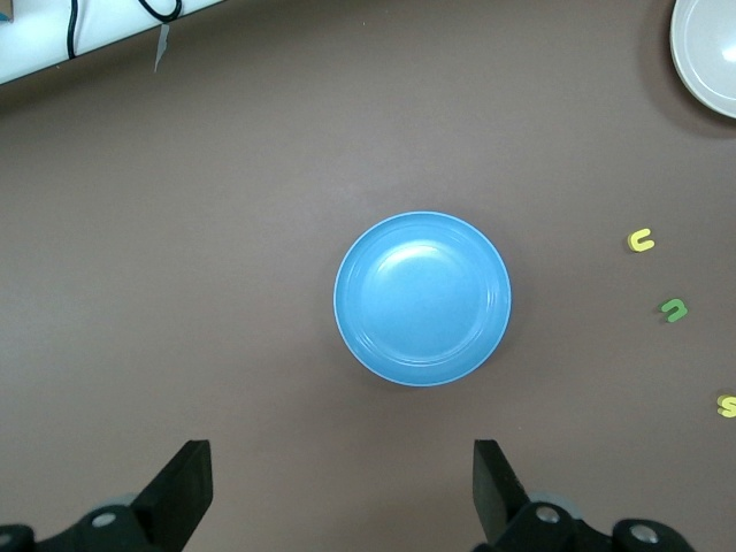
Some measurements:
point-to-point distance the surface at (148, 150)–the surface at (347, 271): 28 centimeters
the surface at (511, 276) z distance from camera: 52 centimeters
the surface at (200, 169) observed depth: 52 centimeters
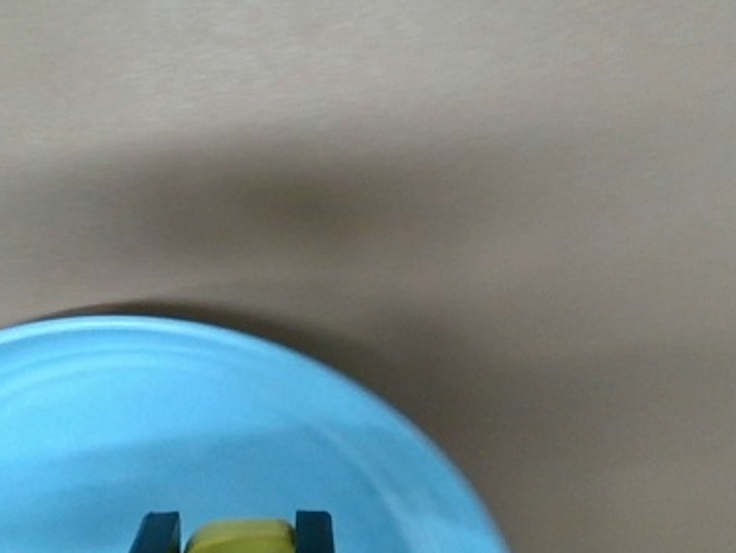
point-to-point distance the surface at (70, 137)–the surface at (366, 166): 7 centimeters
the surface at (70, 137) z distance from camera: 18 centimeters
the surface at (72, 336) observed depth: 17 centimeters
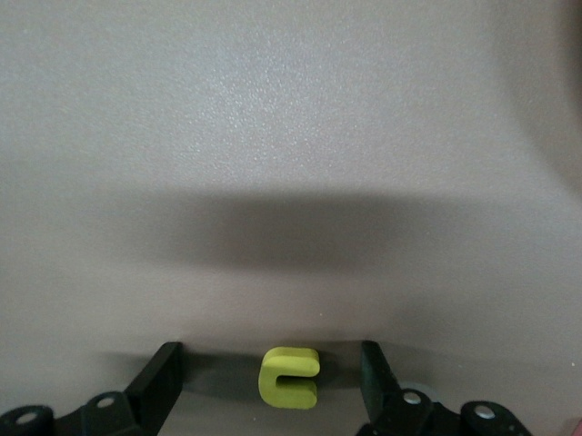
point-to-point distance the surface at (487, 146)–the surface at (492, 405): 9 centimeters
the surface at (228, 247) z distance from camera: 14 centimeters
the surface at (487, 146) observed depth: 13 centimeters
